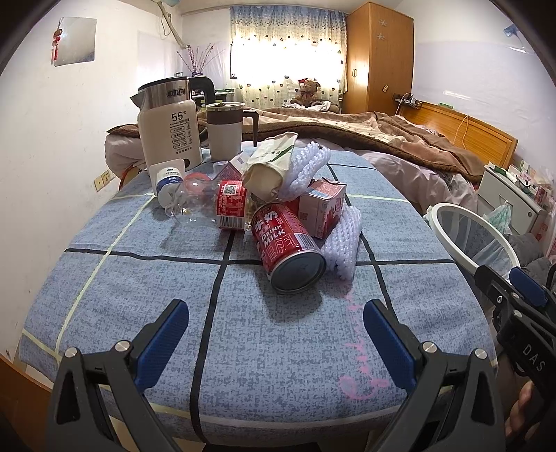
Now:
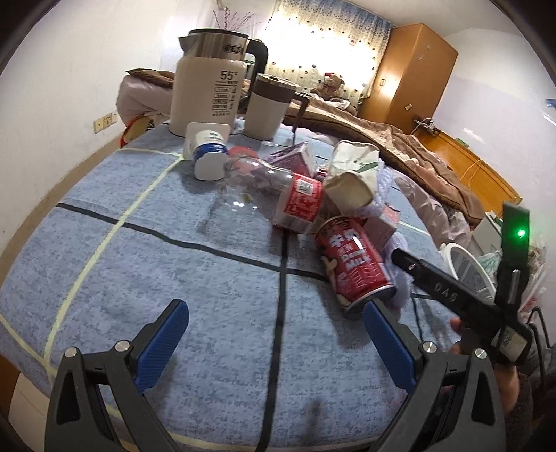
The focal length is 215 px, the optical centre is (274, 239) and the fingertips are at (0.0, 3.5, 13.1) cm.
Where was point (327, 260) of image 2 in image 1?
[256, 245]
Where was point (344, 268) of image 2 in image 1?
[263, 246]
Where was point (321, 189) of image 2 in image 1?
[244, 186]
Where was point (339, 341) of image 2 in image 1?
[270, 316]
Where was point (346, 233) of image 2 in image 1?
[266, 216]
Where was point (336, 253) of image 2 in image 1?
[258, 236]
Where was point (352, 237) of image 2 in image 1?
[271, 218]
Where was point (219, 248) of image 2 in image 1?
[174, 255]
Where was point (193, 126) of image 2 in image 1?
[153, 167]
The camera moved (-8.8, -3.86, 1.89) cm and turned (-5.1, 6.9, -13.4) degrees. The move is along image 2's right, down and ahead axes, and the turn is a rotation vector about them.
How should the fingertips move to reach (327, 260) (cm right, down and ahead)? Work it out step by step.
Match in image 1: (256, 245)
Lens distortion: small
Corrected for the turn = (256, 245) rotated by (5.1, -6.9, 13.4) degrees = (231, 218)
Disparity in x = 231 - 327 = -96 px
Pixels from centre = 231 - 274 = -43 px
Depth = (focal length · move right - pixels from centre · move ahead) / disparity = (215 · (-8.8) - (-43) · 1.89) / (-96) = (-1892 - (-81.27)) / (-96) = -1810.73 / (-96) = 18.9 cm
Right of the camera ≈ 4.8 cm
Down from the camera ≈ 1.9 cm
Offset = (right, down, depth) - fingertips = (4.8, 1.9, 18.9) - (0.0, 3.5, 13.1) = (4.8, -1.6, 5.8) cm
Between the fingers? no
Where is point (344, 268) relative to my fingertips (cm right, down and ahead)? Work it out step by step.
Match in image 1: (263, 246)
Lens distortion: small
Corrected for the turn = (263, 246) rotated by (5.1, -6.9, 13.4) degrees = (238, 221)
Disparity in x = 238 - 344 = -106 px
Pixels from centre = 238 - 274 = -36 px
Depth = (focal length · move right - pixels from centre · move ahead) / disparity = (215 · (-8.8) - (-36) · 1.89) / (-106) = (-1892 - (-68.04)) / (-106) = -1823.96 / (-106) = 17.2 cm
Right of the camera ≈ 5.8 cm
Down from the camera ≈ 2.4 cm
Offset = (right, down, depth) - fingertips = (5.8, 2.4, 17.2) - (0.0, 3.5, 13.1) = (5.8, -1.1, 4.1) cm
Between the fingers? no
